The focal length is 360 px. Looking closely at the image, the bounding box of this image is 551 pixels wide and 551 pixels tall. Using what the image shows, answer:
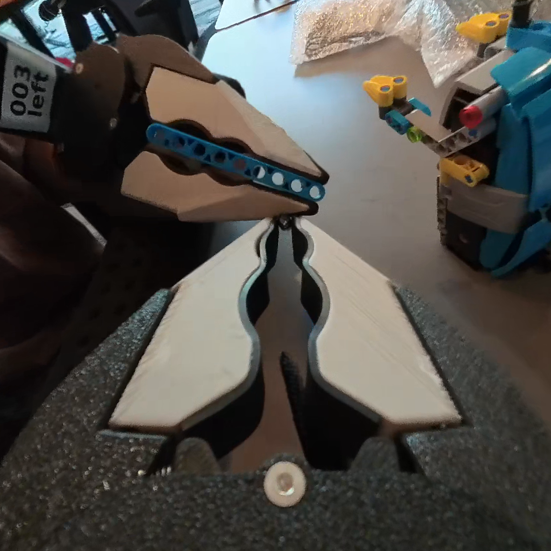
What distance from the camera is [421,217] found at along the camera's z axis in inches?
9.47

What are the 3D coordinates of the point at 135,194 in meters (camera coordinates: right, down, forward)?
(-0.069, -0.041, 0.179)

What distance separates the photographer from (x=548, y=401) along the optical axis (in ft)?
0.528

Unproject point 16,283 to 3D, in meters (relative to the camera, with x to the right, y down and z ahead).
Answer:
(-0.216, 0.005, 0.313)

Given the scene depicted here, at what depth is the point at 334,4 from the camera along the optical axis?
41.0cm

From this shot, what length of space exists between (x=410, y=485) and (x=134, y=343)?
0.196ft

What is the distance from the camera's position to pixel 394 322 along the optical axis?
84mm

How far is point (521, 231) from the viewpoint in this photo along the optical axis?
0.159m

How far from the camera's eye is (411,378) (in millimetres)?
71

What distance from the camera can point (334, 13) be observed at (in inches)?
16.07

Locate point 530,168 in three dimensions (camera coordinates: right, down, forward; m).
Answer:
(0.098, -0.041, 0.131)

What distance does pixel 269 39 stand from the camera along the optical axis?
1.666 ft

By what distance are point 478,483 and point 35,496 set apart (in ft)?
0.220

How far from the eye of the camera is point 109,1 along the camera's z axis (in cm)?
96.2

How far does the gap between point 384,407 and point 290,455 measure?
0.139m
